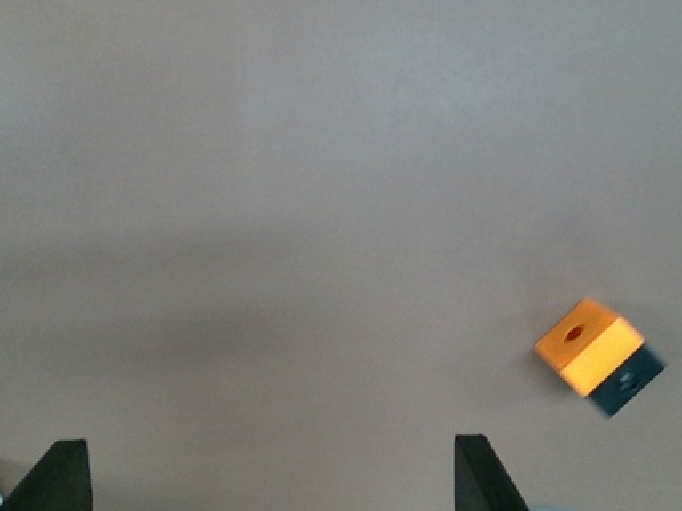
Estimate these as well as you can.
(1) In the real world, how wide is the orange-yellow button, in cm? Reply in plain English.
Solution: From the image, the width of the orange-yellow button is estimated at 7.3 cm.
